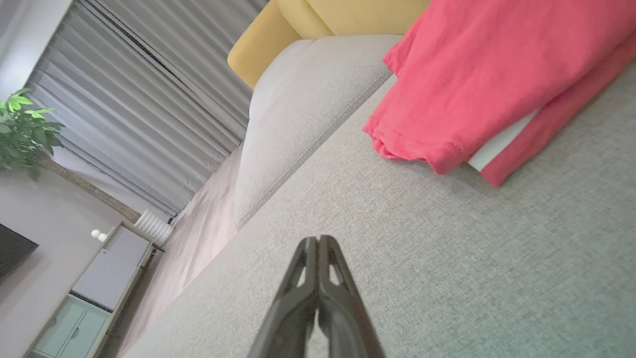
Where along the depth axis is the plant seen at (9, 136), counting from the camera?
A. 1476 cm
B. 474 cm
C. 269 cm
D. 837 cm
C
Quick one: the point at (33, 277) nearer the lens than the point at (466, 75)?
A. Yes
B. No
B
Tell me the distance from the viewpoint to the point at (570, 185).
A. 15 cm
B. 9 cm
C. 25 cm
A
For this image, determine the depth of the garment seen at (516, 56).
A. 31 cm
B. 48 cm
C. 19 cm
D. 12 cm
C
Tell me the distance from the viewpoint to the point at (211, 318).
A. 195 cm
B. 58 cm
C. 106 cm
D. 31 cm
D
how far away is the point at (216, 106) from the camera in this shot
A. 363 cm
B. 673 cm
A
